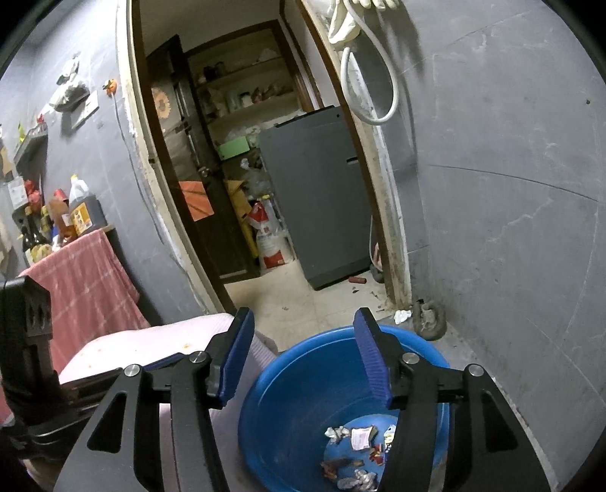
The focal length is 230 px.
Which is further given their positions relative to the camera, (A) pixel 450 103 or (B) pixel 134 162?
(B) pixel 134 162

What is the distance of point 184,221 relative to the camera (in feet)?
2.450

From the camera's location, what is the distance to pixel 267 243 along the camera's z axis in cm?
164.6

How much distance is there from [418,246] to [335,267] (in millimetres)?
506

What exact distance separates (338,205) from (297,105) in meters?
1.179

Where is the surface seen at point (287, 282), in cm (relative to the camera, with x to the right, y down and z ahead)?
(-8.0, 19.1, 143.7)

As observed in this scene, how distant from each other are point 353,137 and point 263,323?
94.9cm

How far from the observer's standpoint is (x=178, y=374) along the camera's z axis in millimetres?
67

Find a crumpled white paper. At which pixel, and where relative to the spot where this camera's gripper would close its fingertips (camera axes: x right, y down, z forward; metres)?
(401, 313), offset (0.398, 0.207, 0.707)

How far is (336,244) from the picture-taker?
1148mm

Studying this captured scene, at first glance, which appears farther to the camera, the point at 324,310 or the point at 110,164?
the point at 324,310

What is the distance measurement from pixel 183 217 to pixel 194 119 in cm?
96.1

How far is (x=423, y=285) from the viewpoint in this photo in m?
0.831

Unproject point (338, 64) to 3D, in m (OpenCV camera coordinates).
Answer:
(0.120, -0.597, 0.555)

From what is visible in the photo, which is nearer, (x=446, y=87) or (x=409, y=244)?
(x=446, y=87)

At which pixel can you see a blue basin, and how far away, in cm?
[303, 397], 34.0 cm

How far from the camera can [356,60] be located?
52.2 centimetres

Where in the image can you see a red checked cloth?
[76, 272]

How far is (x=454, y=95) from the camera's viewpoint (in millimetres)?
341

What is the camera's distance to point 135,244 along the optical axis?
67.9cm
